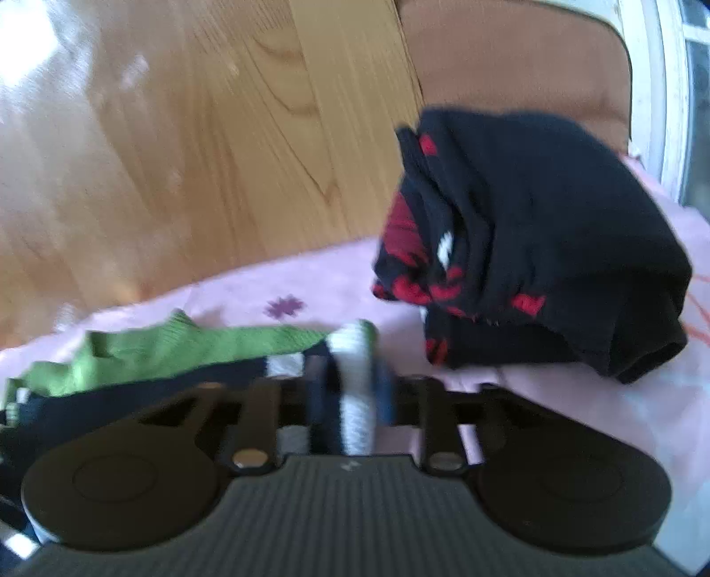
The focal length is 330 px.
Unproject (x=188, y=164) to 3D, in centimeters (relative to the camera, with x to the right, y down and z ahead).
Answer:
(-15.6, -12.5, 29.9)

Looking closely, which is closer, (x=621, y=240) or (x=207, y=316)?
(x=621, y=240)

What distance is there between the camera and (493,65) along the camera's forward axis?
26.5 centimetres

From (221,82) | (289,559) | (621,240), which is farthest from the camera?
(221,82)

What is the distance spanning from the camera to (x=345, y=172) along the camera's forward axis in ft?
1.041

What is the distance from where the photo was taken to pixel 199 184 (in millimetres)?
312

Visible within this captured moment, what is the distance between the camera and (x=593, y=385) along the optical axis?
14.3 centimetres

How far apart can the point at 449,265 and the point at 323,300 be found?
113mm

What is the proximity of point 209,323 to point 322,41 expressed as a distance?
0.271 metres

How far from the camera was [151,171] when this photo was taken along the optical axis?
0.298 meters

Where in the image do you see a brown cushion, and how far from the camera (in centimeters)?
[510, 57], 26.0 centimeters

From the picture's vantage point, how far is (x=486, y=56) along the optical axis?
260 mm

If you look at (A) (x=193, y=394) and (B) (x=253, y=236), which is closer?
(A) (x=193, y=394)

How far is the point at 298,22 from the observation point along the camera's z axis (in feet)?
0.769

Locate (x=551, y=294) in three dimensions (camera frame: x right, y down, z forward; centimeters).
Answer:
(10.9, 0.2, 15.8)

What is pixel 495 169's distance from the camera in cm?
19.9

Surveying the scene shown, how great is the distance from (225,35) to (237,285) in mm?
243

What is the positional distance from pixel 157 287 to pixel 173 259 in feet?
0.147
